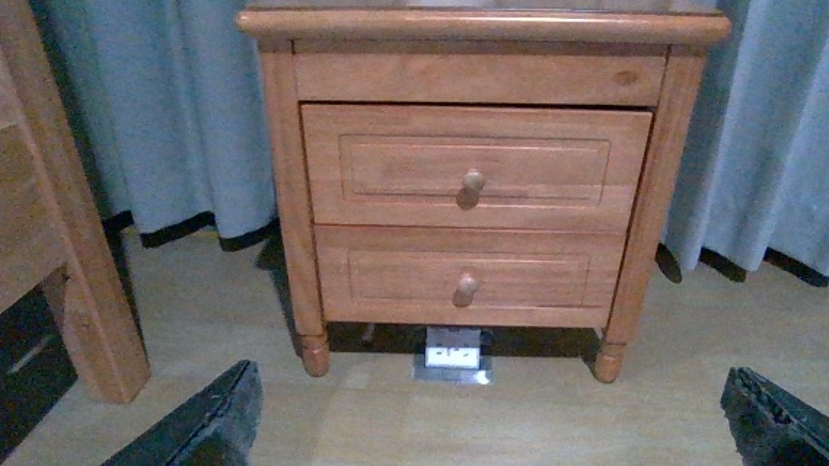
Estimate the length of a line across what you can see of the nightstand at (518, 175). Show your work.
Actual size ≈ 41.7 cm
Edge pixels: (275, 171), (673, 179)
Size in pixels = √((673 − 275)² + (179 − 171)²) = 398 px
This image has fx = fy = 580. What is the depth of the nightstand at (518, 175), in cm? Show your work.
Distance = focal length × actual size ÷ size in pixels = 580 × 41.7 ÷ 398 = 60.8 cm
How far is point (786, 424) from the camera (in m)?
0.085
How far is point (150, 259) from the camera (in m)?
1.118
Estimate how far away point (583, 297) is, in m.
0.682
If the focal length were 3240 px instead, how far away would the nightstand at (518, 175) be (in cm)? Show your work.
Distance = focal length × actual size ÷ size in pixels = 3240 × 41.7 ÷ 398 = 339.5 cm
